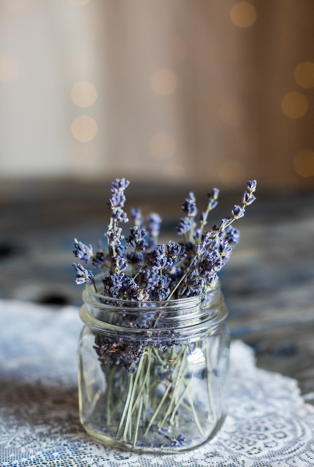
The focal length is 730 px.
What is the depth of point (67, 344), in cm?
55.8
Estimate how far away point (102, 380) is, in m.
0.42
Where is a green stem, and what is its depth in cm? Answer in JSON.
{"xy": [132, 398], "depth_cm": 40.8}
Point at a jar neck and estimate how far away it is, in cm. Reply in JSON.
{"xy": [153, 315], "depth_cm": 39.3}
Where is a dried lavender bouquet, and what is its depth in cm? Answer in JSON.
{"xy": [138, 301], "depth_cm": 39.0}
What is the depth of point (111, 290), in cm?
39.7
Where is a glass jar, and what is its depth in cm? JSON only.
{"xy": [153, 371], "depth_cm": 40.6}
